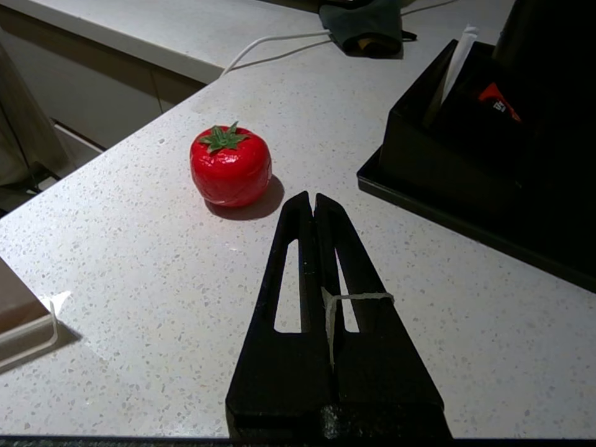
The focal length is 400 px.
Find the distance between the spot at <7, 71> and the camera. Tell me briefly.
It's roughly 1117 millimetres from the lens.
Which one is closer up, the spot at <87, 98> or the spot at <219, 90>? Tell me briefly.
Should be the spot at <219, 90>.
I'd like the distance from the camera to the spot at <219, 192>. Tell me briefly.
It's 359 millimetres away.
The spot at <5, 365>: less than 190 millimetres from camera?
No.
So how far away from us is the spot at <142, 135> in this picture? Tell me briefly.
Maybe 471 millimetres.
